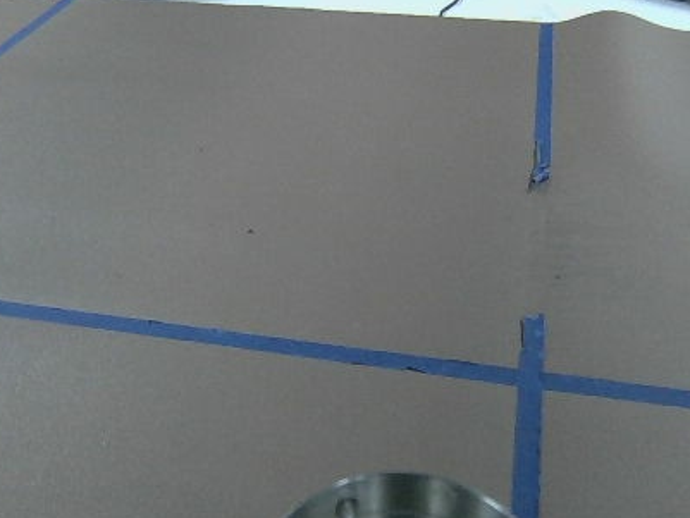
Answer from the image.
Prompt: Relative to the camera, is the point at column 573, row 226 nearer than the point at column 647, row 324?
Response: no

Prompt: Relative to the camera, is the point at column 38, row 155 nearer than the point at column 665, row 389?
Response: no

Prompt: Relative to the camera, is the point at column 326, row 224 nearer than the point at column 227, row 314?
Response: no

Prompt: Tell me the distance from the viewpoint to the point at column 627, row 307.
Response: 36.2 cm

